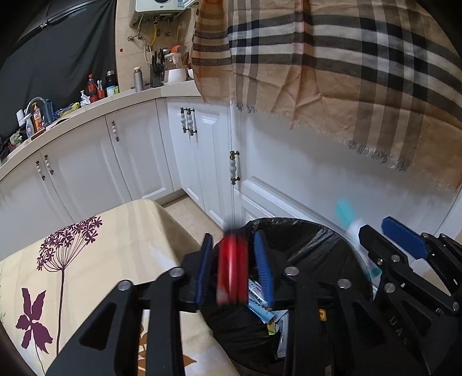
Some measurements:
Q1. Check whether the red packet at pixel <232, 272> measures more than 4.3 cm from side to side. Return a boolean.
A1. false

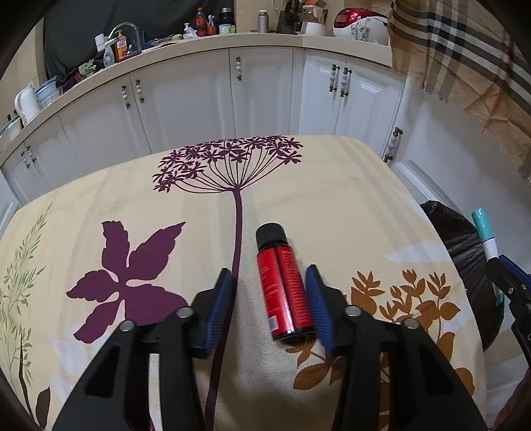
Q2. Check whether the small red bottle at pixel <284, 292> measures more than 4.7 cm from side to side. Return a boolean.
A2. false

